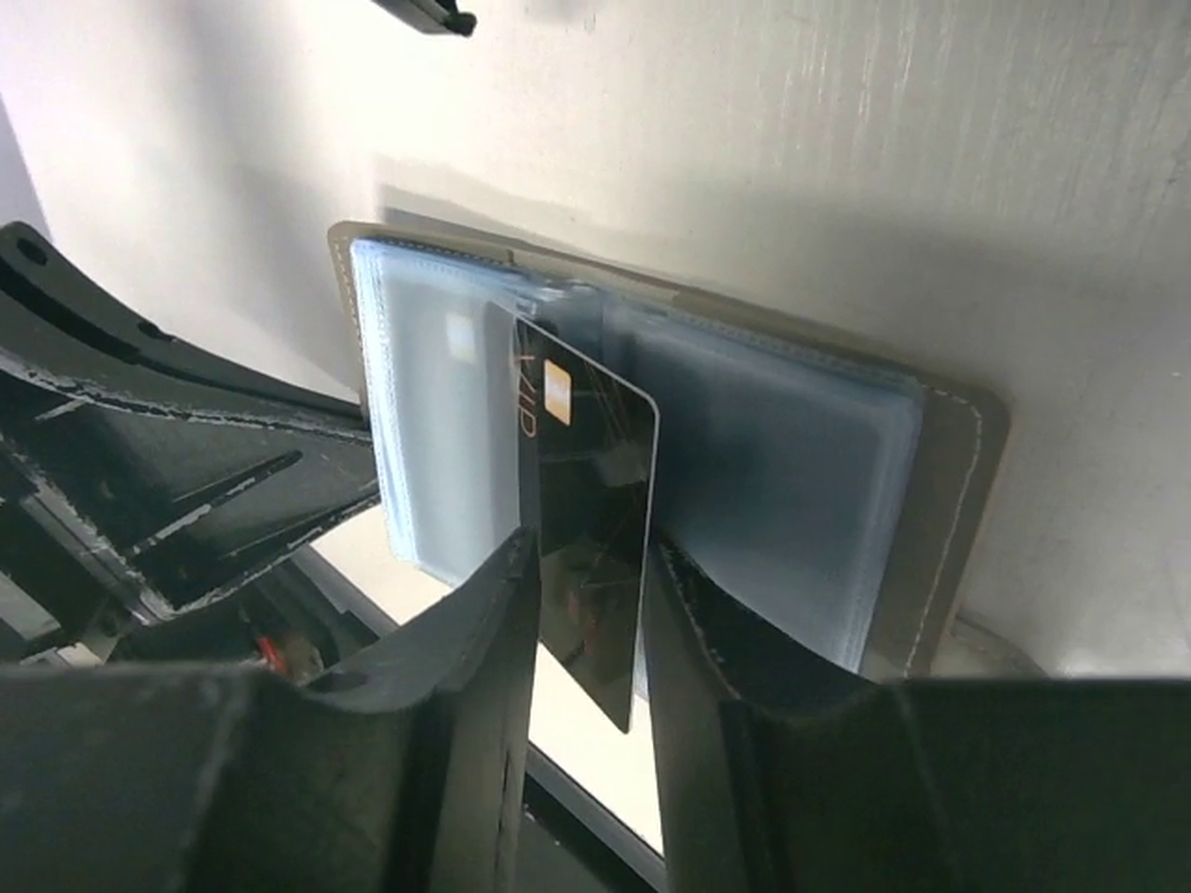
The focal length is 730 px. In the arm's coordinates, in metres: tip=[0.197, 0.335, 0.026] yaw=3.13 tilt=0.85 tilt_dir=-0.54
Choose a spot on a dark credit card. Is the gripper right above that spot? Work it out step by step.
Dark credit card: pixel (587, 466)
Going straight down, the gripper lands at: (593, 540)
Offset right in the image ≈ -0.004 m
Offset up in the image ≈ 0.016 m
Image right, in the arm's axes = (cos(yaw), sin(yaw)) = (cos(3.13), sin(3.13)) = (-1.000, 0.012)
Image up, in the arm's axes = (-sin(yaw), cos(yaw)) = (-0.012, -1.000)
Move = offset right × image right + offset up × image up = -0.004 × (-1.000, 0.012) + 0.016 × (-0.012, -1.000) = (0.004, -0.016) m
Target = tip + move = (0.197, 0.335) + (0.004, -0.016) = (0.201, 0.319) m
Distance to move = √(0.004² + (-0.016)²) = 0.016 m
Lined up (within 0.02 m)? 0.016 < 0.02, so yes
